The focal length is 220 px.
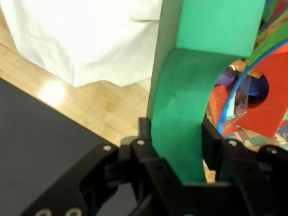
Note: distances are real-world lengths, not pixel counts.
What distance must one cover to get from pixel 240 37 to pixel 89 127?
1.644ft

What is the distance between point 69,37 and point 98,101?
0.600 ft

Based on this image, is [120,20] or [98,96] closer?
[120,20]

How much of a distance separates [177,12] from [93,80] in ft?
1.251

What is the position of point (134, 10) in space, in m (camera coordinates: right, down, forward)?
(-0.018, -0.189, 0.426)

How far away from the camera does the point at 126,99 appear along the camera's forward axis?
0.552m

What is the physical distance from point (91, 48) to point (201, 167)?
329 millimetres

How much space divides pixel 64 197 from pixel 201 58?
97 mm

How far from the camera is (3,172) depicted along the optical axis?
1.791 m

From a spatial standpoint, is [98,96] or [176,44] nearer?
[176,44]

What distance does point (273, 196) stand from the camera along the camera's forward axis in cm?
8.0

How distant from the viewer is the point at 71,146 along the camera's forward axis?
70.31 inches

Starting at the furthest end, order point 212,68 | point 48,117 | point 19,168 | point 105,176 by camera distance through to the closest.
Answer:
1. point 19,168
2. point 48,117
3. point 212,68
4. point 105,176

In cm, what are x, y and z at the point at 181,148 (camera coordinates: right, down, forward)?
(2.6, 2.8, 15.7)

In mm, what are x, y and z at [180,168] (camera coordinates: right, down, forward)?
(25, 43, 157)

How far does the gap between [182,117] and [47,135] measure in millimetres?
1750

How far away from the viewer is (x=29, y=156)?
1.760 m

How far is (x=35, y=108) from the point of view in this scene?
5.211ft

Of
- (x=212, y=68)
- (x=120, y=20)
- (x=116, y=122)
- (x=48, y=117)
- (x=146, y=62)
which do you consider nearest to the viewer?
(x=212, y=68)

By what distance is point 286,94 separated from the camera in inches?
15.32

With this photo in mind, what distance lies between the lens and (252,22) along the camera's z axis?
112mm

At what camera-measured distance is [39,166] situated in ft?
5.968

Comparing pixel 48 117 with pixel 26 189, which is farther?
pixel 26 189
